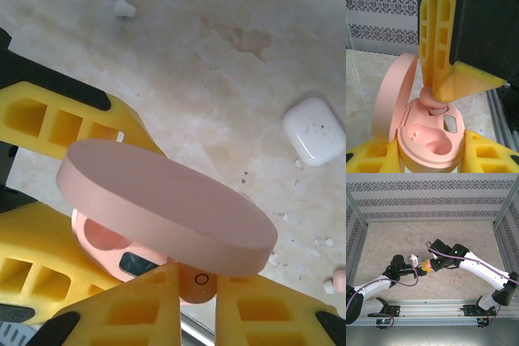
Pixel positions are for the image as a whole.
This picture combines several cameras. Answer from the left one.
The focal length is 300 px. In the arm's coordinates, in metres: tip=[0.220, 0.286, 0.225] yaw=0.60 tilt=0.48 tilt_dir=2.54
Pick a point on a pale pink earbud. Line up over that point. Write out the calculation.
Pale pink earbud: pixel (205, 280)
Spot straight below the gripper: (199, 278)
Offset right in the picture ≈ 0.002 m
Offset up in the picture ≈ 0.001 m
Picture right, in the arm's axes = (cos(yaw), sin(yaw)) = (cos(0.60), sin(0.60)) = (0.825, 0.565)
Picture up, in the arm's axes = (-sin(yaw), cos(yaw)) = (-0.565, 0.825)
Move = offset right × picture right + offset up × picture up = 0.002 × (0.825, 0.565) + 0.001 × (-0.565, 0.825) = (0.001, 0.002) m
Target = tip + move = (0.220, 0.286) + (0.001, 0.002) = (0.221, 0.288) m
Length of the move = √(0.001² + 0.002²) = 0.002 m
Already lined up (within 0.02 m)? 0.002 < 0.02, so yes
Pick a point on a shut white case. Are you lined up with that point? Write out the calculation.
Shut white case: pixel (315, 131)
Spot straight below the gripper: (199, 278)
Offset right in the picture ≈ 0.071 m
Offset up in the picture ≈ 0.064 m
Picture right, in the arm's axes = (cos(yaw), sin(yaw)) = (cos(0.60), sin(0.60)) = (0.825, 0.565)
Picture up, in the arm's axes = (-sin(yaw), cos(yaw)) = (-0.565, 0.825)
Move = offset right × picture right + offset up × picture up = 0.071 × (0.825, 0.565) + 0.064 × (-0.565, 0.825) = (0.022, 0.093) m
Target = tip + move = (0.220, 0.286) + (0.022, 0.093) = (0.242, 0.379) m
Length of the move = √(0.022² + 0.093²) = 0.096 m
Lined up (within 0.02 m)? 0.096 ≥ 0.02, so no
